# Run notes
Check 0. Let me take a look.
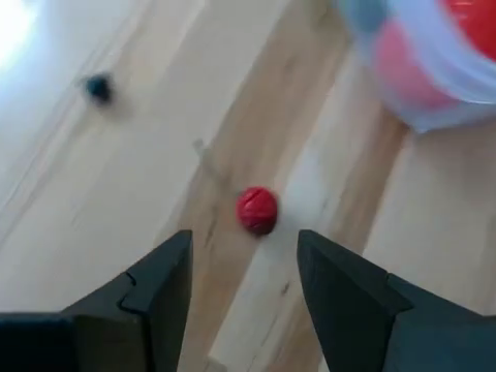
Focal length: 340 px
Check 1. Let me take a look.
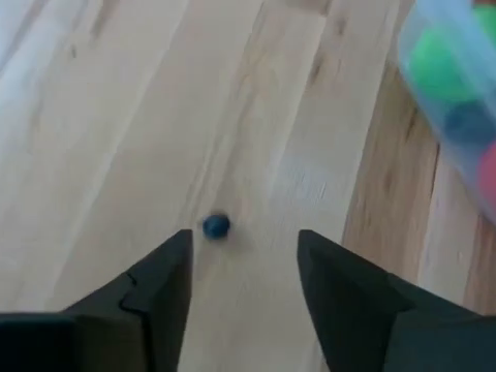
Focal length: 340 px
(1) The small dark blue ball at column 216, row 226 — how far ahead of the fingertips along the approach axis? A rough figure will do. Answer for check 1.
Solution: About 60 mm along the axis.
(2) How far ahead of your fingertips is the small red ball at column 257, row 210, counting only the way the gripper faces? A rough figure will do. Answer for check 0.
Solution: I'd say 41 mm.
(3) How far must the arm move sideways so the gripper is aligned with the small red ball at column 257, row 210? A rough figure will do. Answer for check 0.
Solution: My estimate is 6 mm right.
